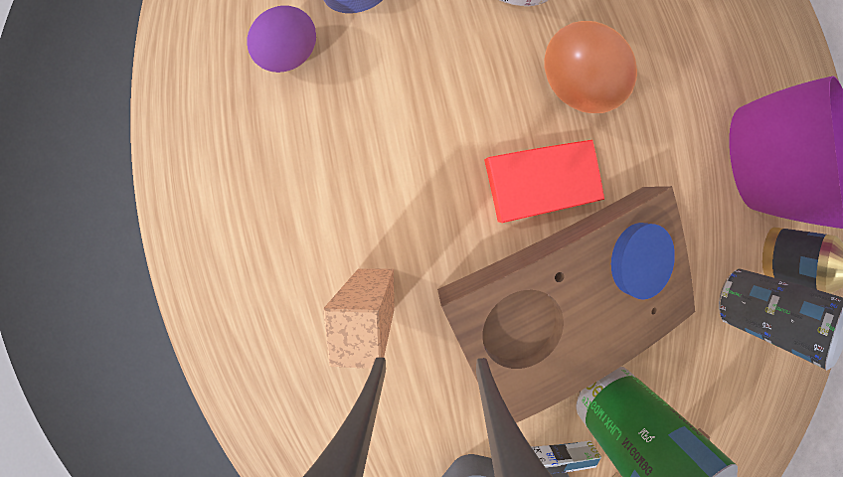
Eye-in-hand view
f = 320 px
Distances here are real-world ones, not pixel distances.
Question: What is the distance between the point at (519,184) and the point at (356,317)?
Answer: 115 millimetres.

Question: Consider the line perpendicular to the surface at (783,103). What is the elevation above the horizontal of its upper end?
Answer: 3 deg.

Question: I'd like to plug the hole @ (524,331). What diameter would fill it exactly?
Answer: 47 millimetres.

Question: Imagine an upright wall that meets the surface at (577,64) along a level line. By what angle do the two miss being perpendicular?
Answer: 51 deg.

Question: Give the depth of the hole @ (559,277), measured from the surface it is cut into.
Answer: 8 millimetres.

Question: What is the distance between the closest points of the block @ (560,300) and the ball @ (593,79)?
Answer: 57 millimetres.

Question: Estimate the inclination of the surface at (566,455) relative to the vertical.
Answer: 0 deg.

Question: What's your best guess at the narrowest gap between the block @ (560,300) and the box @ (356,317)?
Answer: 26 millimetres.

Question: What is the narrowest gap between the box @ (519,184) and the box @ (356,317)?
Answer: 68 millimetres.

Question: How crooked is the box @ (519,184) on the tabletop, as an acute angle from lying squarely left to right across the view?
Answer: 13 deg.

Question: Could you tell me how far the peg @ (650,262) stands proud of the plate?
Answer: 11 millimetres.

